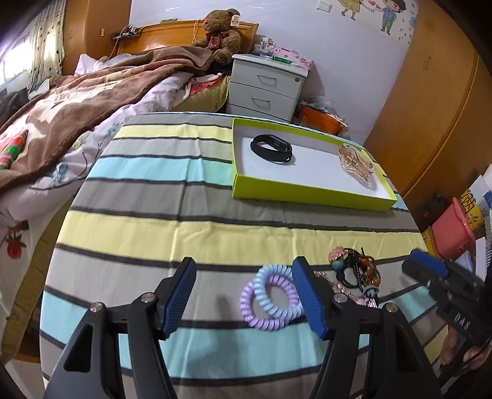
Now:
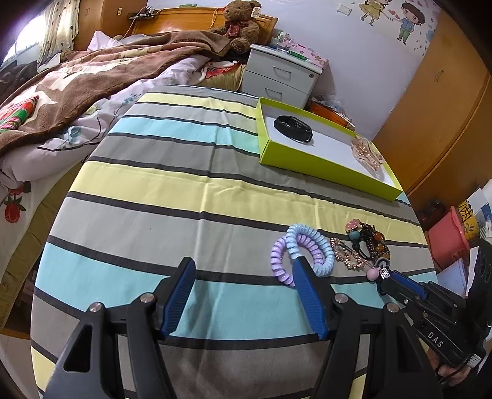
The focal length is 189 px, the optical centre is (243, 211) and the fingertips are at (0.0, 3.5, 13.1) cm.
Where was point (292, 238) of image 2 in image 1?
[259, 283]
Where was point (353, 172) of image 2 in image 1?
[336, 193]
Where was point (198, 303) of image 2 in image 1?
[172, 347]
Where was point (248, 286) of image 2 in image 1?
[218, 331]
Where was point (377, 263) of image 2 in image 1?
[365, 291]
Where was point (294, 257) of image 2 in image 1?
[262, 304]
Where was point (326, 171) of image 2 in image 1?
[306, 195]
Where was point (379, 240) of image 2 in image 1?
[368, 265]
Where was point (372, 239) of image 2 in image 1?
[359, 265]
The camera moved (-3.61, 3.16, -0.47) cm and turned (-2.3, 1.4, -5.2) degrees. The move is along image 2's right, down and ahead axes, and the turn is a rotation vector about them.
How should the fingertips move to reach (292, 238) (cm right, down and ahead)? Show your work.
Same point in image 1: (259, 283)
Lens distortion: small
With the camera's turn undone = (259, 283) rotated by (2.3, -1.4, 5.2) degrees = (248, 275)
Shift in x = 248 - 292 = -44 px
Pixels from centre = 248 - 243 = 5 px
Depth = (focal length · move right - pixels from centre · move ahead) / shift = (189 · (-3.61) - 5 · (-0.47)) / (-44) = (-682.29 - (-2.35)) / (-44) = -679.94 / (-44) = 15.5 cm
Right of the camera = (x - centre x) · depth / focal length = (292 - 243) · 15.5 / 189 = 4.0 cm
Down from the camera = (y - centre y) · depth / focal length = (238 - 211) · 15.5 / 189 = 2.2 cm
Offset = (right, down, depth) - fingertips = (4.0, 2.2, 15.5) - (0.0, 3.5, 13.1) = (4.0, -1.3, 2.4) cm
Between the fingers? no
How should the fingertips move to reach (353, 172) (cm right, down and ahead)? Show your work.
Same point in image 1: (336, 193)
Lens distortion: too large to triangulate
Estimated depth ≈ 22.3 cm
Right of the camera ≈ 15.0 cm
Down from the camera ≈ -5.2 cm
Offset = (right, down, depth) - fingertips = (15.0, -5.2, 22.3) - (0.0, 3.5, 13.1) = (15.0, -8.7, 9.2) cm
Between the fingers? no
